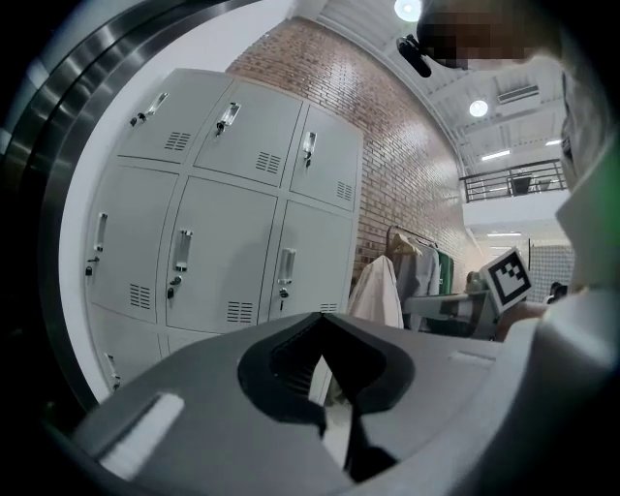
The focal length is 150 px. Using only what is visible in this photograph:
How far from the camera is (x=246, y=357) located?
52 mm

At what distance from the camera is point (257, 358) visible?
0.05 meters
